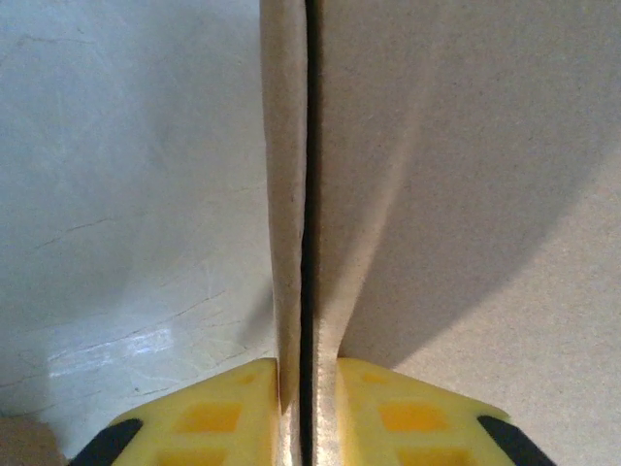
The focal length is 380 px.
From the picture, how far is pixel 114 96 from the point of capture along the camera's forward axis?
0.090 m

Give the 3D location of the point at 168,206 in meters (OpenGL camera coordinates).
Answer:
(-0.038, 0.008, -0.105)

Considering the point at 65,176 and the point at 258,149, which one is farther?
the point at 258,149

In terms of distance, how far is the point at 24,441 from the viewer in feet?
0.306

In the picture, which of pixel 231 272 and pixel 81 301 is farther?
pixel 231 272

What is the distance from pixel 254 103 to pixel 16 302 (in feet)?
0.262

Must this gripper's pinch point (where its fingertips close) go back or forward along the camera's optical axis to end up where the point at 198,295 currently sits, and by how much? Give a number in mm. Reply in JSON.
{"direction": "forward", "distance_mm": 26}

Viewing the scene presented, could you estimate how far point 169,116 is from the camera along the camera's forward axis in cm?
9.9

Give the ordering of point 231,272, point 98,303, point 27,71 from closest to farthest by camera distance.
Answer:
point 27,71 → point 98,303 → point 231,272

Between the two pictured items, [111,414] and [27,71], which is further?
[111,414]

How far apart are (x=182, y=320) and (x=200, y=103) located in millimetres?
65

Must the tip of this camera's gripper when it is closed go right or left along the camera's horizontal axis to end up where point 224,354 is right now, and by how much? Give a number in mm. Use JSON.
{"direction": "left", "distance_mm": 29}

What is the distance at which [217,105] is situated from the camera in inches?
4.16

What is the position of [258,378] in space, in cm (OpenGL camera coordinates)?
(-1.0, -3.0, -7.8)

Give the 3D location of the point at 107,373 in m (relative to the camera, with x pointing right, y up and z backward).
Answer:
(-0.056, -0.040, -0.108)

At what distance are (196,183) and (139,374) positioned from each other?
0.060m

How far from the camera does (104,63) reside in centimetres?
8.7

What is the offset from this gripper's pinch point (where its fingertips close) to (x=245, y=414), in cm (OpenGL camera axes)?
(-1.1, 0.4, 2.8)

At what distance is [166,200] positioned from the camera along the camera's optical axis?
0.105 metres

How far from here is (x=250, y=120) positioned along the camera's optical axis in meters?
0.113

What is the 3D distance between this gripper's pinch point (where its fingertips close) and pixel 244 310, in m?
0.045

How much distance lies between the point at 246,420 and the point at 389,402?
0.085 ft

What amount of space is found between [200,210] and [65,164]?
1.40 inches

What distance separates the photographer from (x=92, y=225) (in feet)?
0.312

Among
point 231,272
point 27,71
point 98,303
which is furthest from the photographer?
point 231,272

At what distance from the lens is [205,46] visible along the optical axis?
0.325 ft

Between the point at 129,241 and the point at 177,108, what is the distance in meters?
0.037
